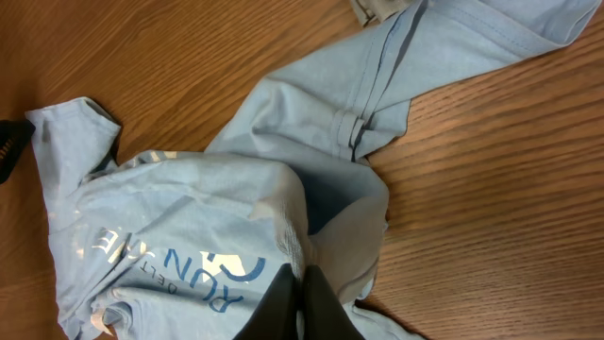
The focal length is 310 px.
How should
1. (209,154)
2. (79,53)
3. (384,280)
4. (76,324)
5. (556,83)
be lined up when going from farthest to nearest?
(76,324) > (79,53) > (209,154) > (384,280) > (556,83)

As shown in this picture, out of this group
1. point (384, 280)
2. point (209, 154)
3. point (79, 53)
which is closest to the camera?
point (384, 280)

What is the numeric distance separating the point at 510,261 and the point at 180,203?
0.286m

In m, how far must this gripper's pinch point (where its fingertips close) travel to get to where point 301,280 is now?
0.012

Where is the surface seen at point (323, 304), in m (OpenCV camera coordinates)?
(0.005, 0.029, 0.066)

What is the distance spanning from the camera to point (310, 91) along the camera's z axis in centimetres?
24.5

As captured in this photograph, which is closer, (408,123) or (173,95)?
(408,123)

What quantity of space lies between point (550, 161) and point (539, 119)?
0.095 ft

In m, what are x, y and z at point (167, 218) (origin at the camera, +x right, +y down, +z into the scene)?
(-0.136, 0.052, 0.316)

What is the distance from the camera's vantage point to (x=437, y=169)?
0.226 m

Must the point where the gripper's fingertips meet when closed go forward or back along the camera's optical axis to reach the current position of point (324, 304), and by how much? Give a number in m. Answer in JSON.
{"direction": "back", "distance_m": 0.029}

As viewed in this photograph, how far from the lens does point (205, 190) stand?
11.26 inches

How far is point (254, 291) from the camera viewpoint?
11.53 inches

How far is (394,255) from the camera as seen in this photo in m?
0.246

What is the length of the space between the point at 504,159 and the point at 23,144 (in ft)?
1.698

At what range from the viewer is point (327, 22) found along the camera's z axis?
0.802 ft

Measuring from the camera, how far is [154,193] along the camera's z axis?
31.8 centimetres

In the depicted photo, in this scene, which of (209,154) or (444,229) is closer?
(444,229)

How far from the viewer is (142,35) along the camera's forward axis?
322 millimetres

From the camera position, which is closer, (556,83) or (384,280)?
(556,83)

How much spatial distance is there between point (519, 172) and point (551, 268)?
0.226ft

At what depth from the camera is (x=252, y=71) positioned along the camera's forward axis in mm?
276

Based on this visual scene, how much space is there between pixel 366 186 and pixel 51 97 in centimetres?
41.9

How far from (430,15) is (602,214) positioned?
0.168 metres

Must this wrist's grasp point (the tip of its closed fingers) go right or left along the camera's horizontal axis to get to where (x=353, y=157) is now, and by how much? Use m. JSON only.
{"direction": "right", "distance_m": 0.043}

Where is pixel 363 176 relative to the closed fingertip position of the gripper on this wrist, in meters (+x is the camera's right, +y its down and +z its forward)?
(0.050, -0.029, 0.144)

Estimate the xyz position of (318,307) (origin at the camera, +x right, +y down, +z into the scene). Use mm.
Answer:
(4, 29, 65)
